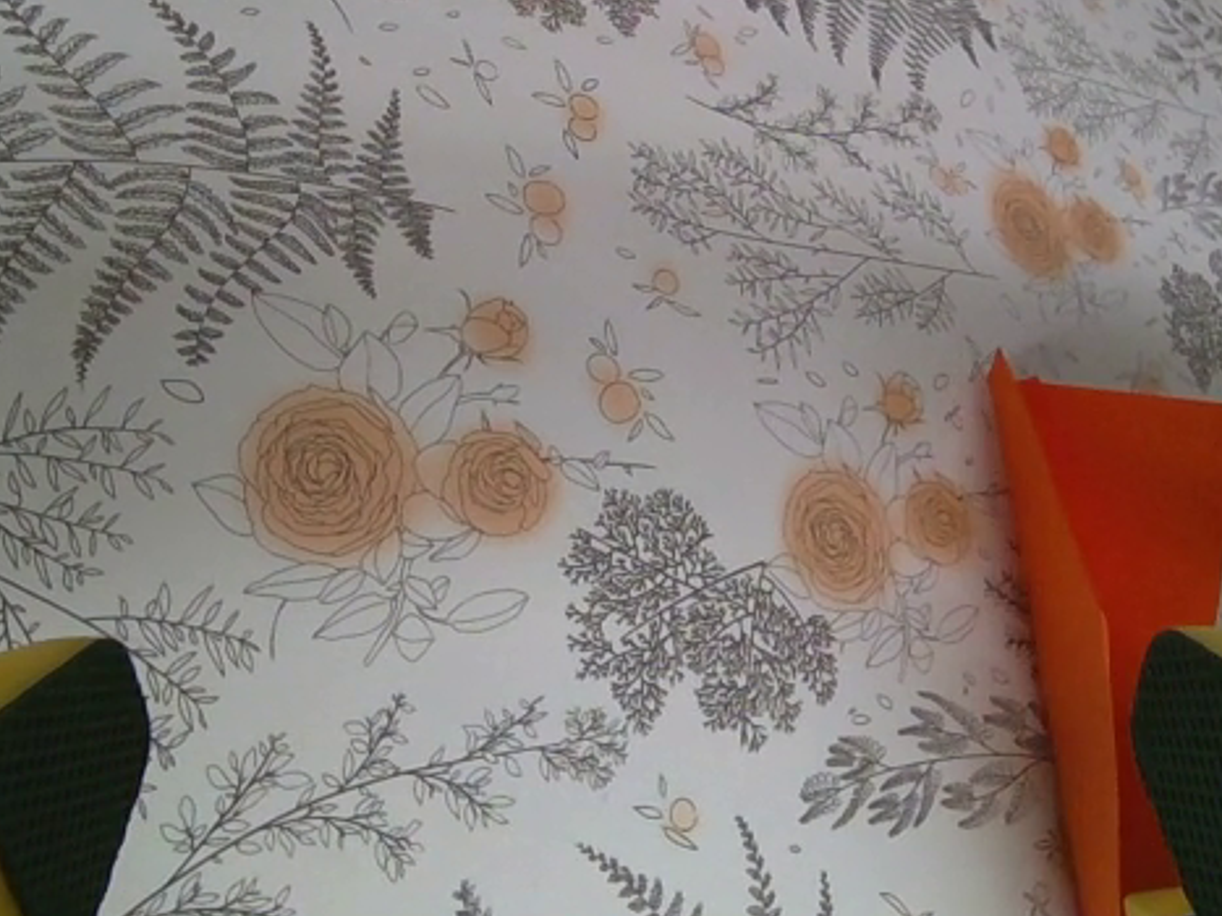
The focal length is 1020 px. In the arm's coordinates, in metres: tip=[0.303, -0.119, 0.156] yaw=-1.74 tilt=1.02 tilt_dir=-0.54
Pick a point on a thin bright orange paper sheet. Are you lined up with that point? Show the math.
Thin bright orange paper sheet: at (1121, 477)
Where the gripper would land if it went straight down: (282, 759)
Offset right in the picture ≈ 0.272 m
Offset up in the picture ≈ 0.093 m
Picture right, in the arm's axes = (cos(yaw), sin(yaw)) = (cos(-1.74), sin(-1.74)) = (-0.168, -0.986)
Picture up, in the arm's axes = (-sin(yaw), cos(yaw)) = (0.986, -0.168)
Move = offset right × picture right + offset up × picture up = 0.272 × (-0.168, -0.986) + 0.093 × (0.986, -0.168) = (0.046, -0.284) m
New position = tip + move = (0.303, -0.119) + (0.046, -0.284) = (0.349, -0.403) m
Length of the move = √(0.046² + (-0.284)²) = 0.288 m
Lined up (within 0.02 m)? 0.288 ≥ 0.02, so no
